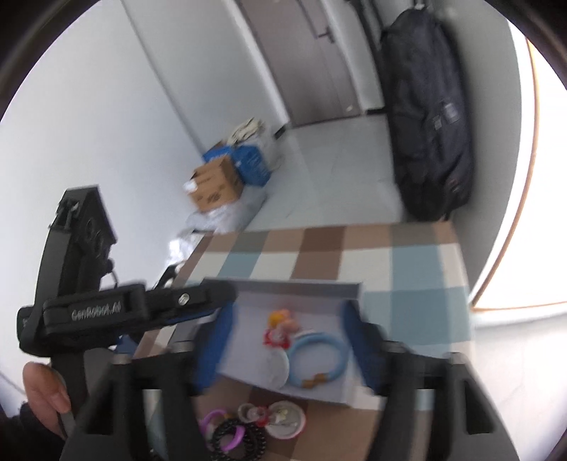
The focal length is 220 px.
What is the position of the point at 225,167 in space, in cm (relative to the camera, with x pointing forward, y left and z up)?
(108.2, 34.2, 42.6)

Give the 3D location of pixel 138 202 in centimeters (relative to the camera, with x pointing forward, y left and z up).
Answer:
(89.8, 76.1, 22.3)

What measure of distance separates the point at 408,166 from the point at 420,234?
19.6cm

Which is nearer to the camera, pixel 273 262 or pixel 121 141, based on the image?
pixel 273 262

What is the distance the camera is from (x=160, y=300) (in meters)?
0.10

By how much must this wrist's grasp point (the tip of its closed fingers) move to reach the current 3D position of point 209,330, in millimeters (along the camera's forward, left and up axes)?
(-45, 35, 1)

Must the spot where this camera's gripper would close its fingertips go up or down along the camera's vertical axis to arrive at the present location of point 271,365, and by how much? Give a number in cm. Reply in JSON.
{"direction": "down", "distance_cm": 8.5}

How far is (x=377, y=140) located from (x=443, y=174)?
1366 mm

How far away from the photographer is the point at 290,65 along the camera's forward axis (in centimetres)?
172.5

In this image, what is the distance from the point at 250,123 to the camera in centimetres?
128.5

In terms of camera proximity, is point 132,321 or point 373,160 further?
point 373,160

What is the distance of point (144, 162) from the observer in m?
0.90

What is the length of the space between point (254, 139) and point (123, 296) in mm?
1460

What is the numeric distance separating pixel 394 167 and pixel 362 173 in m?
0.82

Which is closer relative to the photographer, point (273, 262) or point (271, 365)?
point (271, 365)

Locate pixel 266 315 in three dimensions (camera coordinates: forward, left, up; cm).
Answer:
(25.0, 2.7, -8.1)

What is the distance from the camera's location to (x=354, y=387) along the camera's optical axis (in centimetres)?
14.1

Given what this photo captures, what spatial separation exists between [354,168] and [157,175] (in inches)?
45.10

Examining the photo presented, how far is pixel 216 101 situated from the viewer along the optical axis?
1.34 m

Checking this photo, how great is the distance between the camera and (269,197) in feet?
4.30

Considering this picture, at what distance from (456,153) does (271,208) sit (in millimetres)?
1023

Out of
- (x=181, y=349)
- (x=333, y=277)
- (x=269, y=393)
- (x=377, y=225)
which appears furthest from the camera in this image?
(x=377, y=225)

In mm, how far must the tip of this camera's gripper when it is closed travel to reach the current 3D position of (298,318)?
111

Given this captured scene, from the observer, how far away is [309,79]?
1.82 meters

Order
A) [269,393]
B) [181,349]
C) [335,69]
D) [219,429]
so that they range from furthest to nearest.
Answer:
[335,69]
[269,393]
[219,429]
[181,349]

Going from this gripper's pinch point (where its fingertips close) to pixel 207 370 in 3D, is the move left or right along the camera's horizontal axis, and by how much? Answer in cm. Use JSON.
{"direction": "left", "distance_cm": 3.2}

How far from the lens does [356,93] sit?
1788 millimetres
